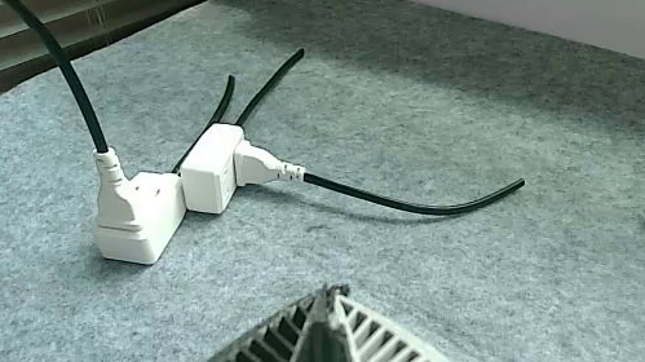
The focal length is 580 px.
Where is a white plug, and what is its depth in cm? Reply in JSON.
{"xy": [141, 211], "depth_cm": 26.9}
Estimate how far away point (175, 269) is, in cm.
27.8
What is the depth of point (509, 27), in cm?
46.7
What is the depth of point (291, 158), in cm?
34.2
